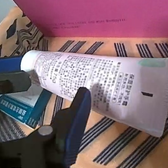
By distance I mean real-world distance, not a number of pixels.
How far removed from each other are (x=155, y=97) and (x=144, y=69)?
0.065ft

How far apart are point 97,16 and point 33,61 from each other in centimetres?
9.8

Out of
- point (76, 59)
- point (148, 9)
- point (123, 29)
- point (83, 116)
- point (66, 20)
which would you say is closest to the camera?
point (83, 116)

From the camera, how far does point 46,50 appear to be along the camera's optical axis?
1.065 feet

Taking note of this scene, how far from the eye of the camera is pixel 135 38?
23.0 centimetres

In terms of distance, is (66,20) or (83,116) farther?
(66,20)

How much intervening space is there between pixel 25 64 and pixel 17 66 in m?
0.015

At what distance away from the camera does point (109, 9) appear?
20.5cm

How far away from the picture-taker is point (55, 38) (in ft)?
1.086

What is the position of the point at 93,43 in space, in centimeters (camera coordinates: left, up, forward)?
(-1.2, 5.5, 26.8)

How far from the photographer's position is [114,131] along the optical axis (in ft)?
0.586

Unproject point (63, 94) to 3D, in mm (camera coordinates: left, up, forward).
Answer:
(17, -9, 165)

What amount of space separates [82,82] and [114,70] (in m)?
0.027

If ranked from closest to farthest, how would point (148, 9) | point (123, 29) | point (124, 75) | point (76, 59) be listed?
1. point (124, 75)
2. point (76, 59)
3. point (148, 9)
4. point (123, 29)

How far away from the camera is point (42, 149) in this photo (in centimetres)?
7.7

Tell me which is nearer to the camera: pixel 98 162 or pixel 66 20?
pixel 98 162

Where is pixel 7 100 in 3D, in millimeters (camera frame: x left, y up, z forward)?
(111, -28, 269)

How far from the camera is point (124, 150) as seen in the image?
0.163 meters

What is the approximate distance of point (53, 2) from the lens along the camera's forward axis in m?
0.242

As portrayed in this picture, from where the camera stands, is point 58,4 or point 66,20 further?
point 66,20

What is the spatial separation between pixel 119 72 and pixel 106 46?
12.7cm

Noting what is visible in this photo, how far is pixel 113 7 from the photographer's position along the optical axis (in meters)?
0.200

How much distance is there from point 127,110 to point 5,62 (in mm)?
139
